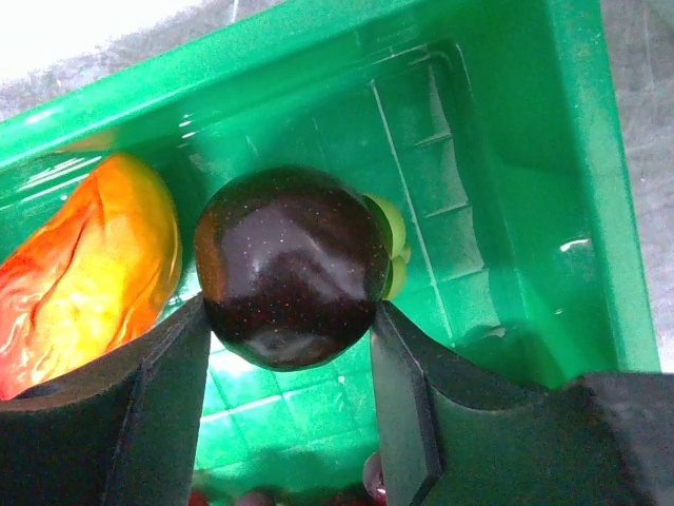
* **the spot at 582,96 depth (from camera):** 0.111 metres
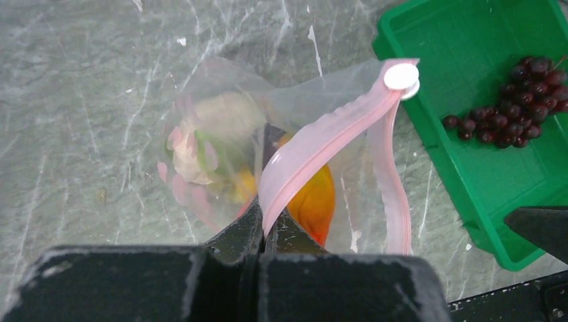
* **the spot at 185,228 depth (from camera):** 0.377 metres
